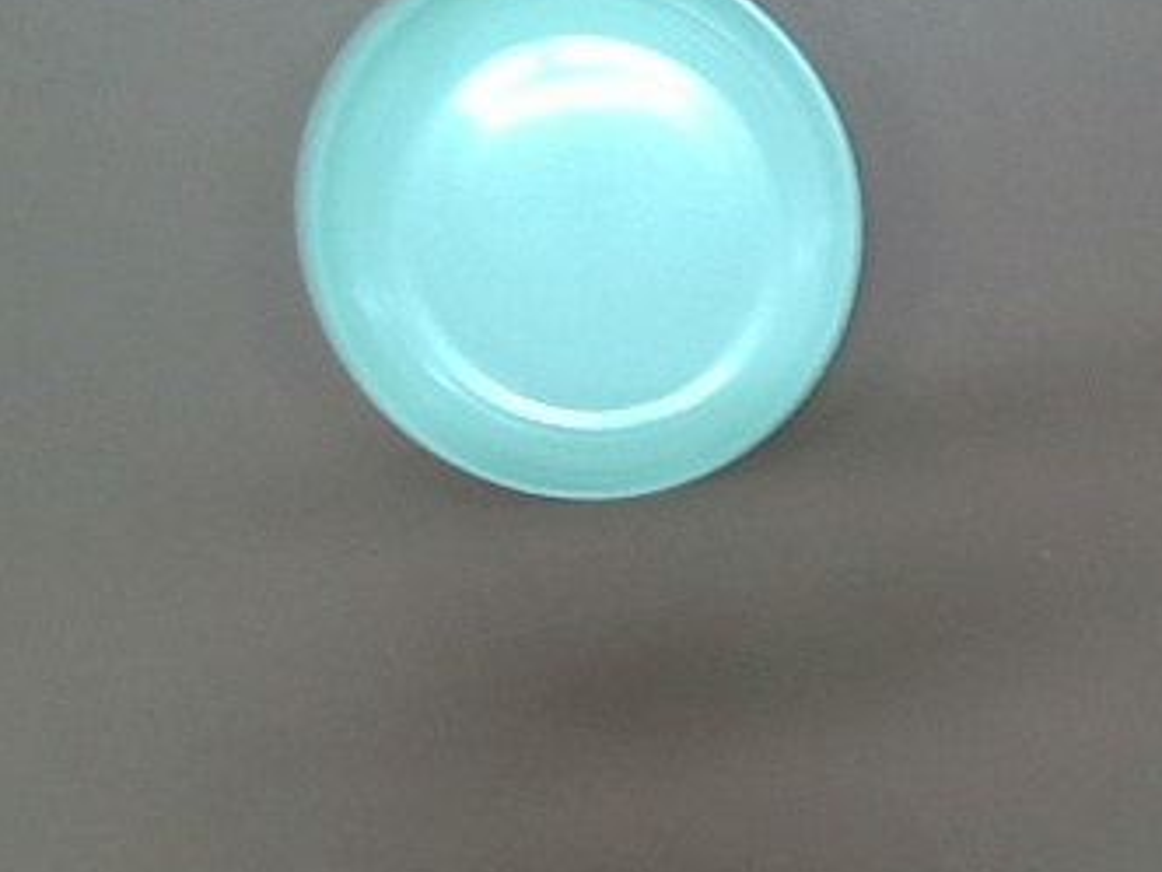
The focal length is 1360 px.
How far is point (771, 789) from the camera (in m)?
0.573
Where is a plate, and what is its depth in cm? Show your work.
Pixel: (579, 201)
Opposite edges: (299, 217), (859, 217)
Apparent size = 859 − 299 = 560 px
Actual size ≈ 19.9 cm
Depth = focal length × actual size / apparent size = 1360 × 19.9 / 560 = 48.3 cm
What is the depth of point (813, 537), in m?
0.545
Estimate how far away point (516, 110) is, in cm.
49.0
